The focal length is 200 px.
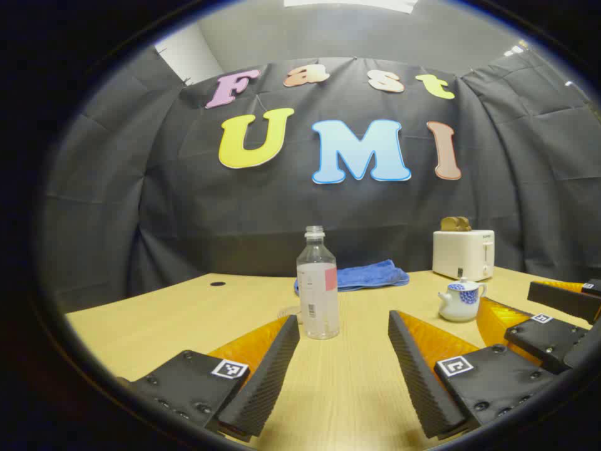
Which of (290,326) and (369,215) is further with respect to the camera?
(369,215)

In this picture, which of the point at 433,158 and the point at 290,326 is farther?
the point at 433,158

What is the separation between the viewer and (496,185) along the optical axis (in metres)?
0.566

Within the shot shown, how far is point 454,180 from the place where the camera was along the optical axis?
613 mm

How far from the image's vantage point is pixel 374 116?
683 millimetres

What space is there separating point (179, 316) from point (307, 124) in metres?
0.837

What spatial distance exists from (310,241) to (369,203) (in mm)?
438

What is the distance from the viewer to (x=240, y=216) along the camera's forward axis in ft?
2.431

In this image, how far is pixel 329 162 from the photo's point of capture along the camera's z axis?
0.697m

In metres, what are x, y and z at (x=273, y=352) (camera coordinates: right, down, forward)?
(-0.018, 0.077, 0.088)

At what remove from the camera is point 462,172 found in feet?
1.988

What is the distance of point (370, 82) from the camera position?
0.687 m

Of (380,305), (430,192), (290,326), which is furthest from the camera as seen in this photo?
(430,192)

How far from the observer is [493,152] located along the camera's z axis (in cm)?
57.2

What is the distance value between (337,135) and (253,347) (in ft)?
2.586

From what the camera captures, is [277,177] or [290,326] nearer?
[290,326]

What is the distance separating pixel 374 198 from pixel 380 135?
11.97 inches

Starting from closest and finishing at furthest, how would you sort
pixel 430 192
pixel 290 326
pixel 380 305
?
pixel 290 326 < pixel 380 305 < pixel 430 192

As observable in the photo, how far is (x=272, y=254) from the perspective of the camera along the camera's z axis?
71.5 centimetres

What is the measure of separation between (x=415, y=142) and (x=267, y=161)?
601 millimetres

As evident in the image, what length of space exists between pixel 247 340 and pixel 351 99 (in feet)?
3.172

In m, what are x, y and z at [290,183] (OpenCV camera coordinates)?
(-0.041, -0.171, 0.716)

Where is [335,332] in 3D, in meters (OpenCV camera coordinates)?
(0.049, 0.193, 0.271)
